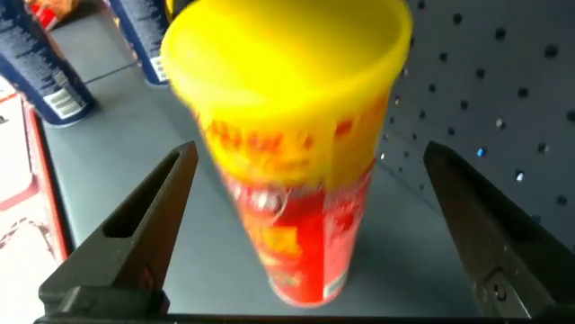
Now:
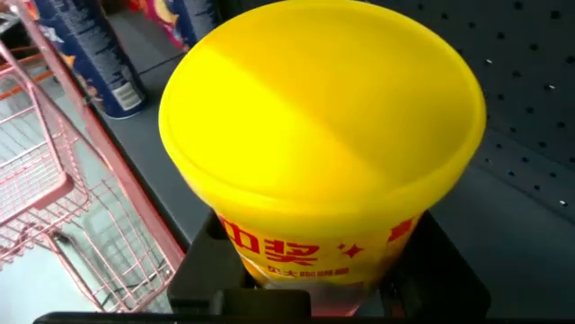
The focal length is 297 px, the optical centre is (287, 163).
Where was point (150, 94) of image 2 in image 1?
[96, 101]
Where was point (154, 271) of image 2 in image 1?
hidden
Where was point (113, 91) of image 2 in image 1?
[45, 97]
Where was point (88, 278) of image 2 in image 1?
hidden
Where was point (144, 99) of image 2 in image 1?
[85, 106]
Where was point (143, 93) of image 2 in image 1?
[85, 100]
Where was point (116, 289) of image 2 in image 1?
hidden
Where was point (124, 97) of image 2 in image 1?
[59, 104]
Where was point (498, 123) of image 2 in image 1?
hidden
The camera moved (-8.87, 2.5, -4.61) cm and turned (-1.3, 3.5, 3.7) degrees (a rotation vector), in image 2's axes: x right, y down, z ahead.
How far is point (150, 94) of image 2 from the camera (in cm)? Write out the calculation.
In image 1: (96, 101)
Lens distortion: small
Without the rotation = (96, 101) rotated by (1.3, -3.5, -3.7) degrees = (64, 105)
Parallax in x = 64 − 150 = -86 px
Pixels from centre = 64 − 287 = -223 px
Depth = (focal length × move right − pixels from centre × move ahead) / parallax = (297 × (-8.87) − (-223) × (-4.61)) / (-86) = (-2634.39 − 1028.03) / (-86) = -3662.42 / (-86) = 42.6 cm
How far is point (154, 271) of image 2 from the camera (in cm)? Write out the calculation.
In image 1: hidden, so can't triangulate
Estimated depth ≈ 115.0 cm
